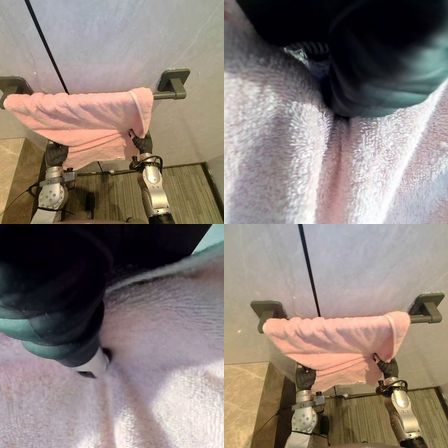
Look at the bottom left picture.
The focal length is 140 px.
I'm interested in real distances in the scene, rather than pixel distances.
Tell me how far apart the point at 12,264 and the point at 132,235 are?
52mm

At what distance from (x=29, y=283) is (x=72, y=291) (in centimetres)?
1.4

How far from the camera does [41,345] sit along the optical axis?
6.2cm

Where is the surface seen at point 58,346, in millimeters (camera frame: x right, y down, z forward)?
(-24, 5, 63)

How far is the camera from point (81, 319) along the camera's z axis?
2.38 inches

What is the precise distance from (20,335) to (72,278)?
32 millimetres

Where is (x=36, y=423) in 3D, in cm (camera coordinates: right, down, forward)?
(-5.1, 5.9, 9.2)

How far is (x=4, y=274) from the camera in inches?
1.49

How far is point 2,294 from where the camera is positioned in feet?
0.133

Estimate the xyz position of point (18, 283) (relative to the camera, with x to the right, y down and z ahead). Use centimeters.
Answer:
(-2.7, -1.5, 4.0)

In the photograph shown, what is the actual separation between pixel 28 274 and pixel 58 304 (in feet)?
0.046

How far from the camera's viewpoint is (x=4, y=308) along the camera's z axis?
0.047 meters

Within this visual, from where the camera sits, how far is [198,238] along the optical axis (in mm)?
90

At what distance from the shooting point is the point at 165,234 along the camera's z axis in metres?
0.076

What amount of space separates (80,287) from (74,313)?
10mm

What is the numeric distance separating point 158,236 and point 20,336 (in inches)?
3.22

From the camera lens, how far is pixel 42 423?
0.303 feet

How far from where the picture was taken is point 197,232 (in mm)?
87
